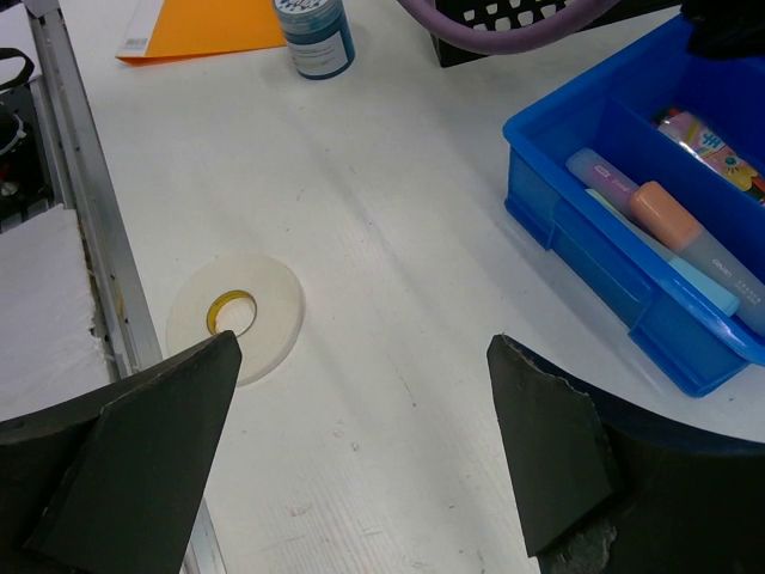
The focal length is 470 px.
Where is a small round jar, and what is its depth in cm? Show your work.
Position in the image: (314, 24)
Opposite edges: (287, 42), (348, 27)
Apparent size = sqrt((348 - 287)^2 + (42 - 27)^2) = 63 px
Physical size ≈ 6.1 cm
Distance = focal length * physical size / apparent size = 470 * 6.1 / 63 = 45.5 cm
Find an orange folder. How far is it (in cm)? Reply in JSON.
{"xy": [169, 30], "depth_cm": 55.4}
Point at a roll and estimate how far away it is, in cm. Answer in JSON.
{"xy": [258, 280], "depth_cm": 37.3}
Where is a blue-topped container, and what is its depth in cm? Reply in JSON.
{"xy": [604, 110], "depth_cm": 32.8}
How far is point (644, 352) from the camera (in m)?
0.299
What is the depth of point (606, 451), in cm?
7.4
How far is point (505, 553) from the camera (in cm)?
26.6
